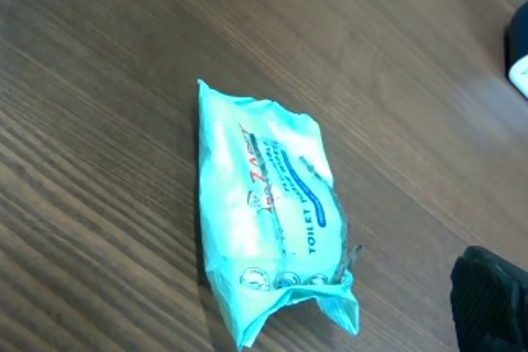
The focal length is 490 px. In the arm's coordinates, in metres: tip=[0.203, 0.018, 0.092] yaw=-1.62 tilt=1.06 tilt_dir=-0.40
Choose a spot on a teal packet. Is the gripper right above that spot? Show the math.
Teal packet: at (275, 223)
Going straight down, the gripper lands at: (34, 321)
Gap right in the picture ~ 0.084 m
Gap up in the picture ~ 0.040 m
Picture right, in the arm's axes = (cos(yaw), sin(yaw)) = (cos(-1.62), sin(-1.62)) = (-0.049, -0.999)
Picture up, in the arm's axes = (-sin(yaw), cos(yaw)) = (0.999, -0.049)
Move = gap right * picture right + gap up * picture up = 0.084 * (-0.049, -0.999) + 0.040 * (0.999, -0.049) = (0.036, -0.086) m
Target = tip + move = (0.203, 0.018) + (0.036, -0.086) = (0.239, -0.068) m
Distance to move = sqrt(0.036**2 + (-0.086)**2) = 0.093 m
Lined up (within 0.02 m)? 0.093 >= 0.02, so no
